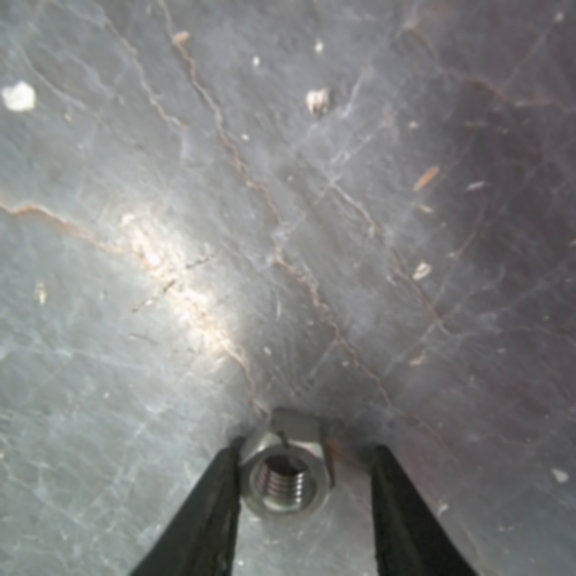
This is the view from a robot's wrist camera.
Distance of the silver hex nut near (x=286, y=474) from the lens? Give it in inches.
about 3.8 in

